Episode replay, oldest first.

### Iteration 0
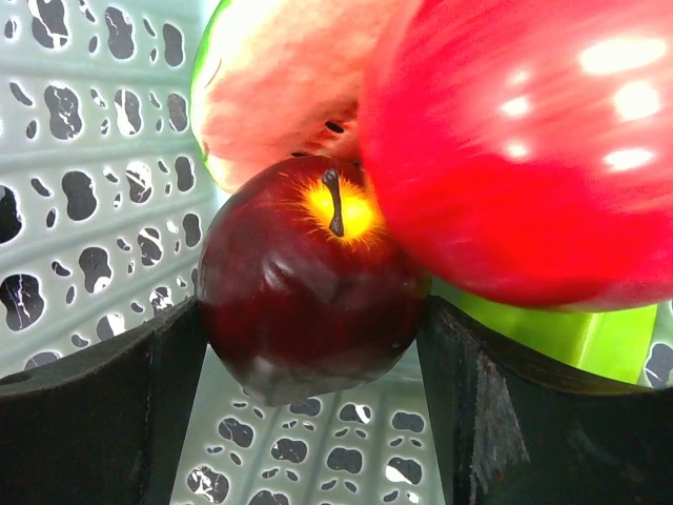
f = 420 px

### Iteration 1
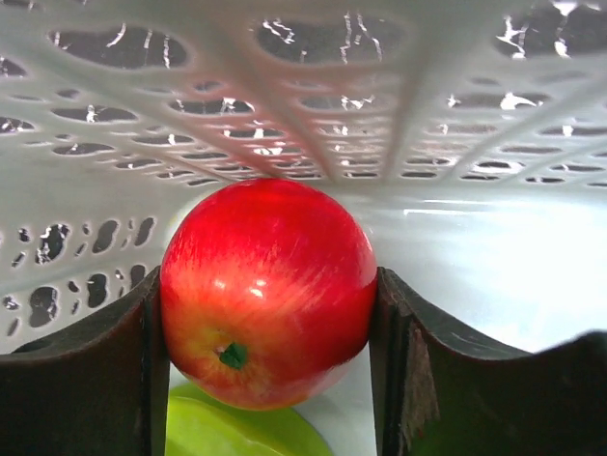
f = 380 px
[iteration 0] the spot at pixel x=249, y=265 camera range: 4.2 in
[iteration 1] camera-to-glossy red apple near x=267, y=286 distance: 3.9 in
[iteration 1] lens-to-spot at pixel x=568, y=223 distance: 6.2 in
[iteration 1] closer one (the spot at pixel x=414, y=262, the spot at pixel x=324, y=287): the spot at pixel x=324, y=287
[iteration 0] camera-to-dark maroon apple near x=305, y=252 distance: 4.1 in
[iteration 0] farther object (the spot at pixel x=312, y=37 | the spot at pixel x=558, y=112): the spot at pixel x=312, y=37
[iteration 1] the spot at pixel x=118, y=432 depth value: 3.0 in
